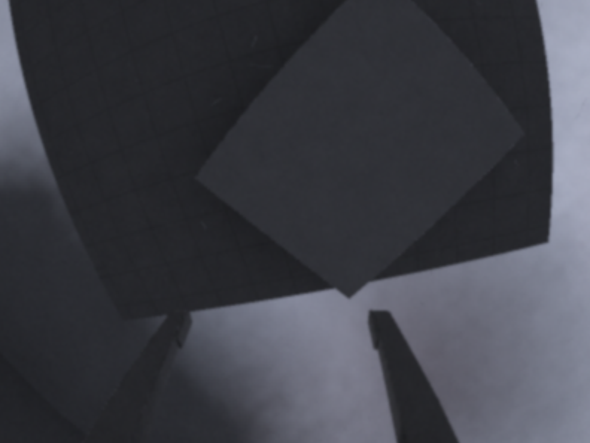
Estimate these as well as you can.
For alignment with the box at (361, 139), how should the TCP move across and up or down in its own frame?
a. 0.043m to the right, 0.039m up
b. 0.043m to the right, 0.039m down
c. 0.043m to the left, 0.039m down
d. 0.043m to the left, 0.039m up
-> a
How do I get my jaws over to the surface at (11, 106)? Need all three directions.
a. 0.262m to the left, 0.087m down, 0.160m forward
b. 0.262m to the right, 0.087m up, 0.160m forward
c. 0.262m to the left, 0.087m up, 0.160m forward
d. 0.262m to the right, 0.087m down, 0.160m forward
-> c
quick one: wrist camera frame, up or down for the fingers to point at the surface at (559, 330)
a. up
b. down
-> b
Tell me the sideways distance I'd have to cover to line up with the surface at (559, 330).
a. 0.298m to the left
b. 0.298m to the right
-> b
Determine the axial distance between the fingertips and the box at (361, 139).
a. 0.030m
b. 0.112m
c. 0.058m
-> b
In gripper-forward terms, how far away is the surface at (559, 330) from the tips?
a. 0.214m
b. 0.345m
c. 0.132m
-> c
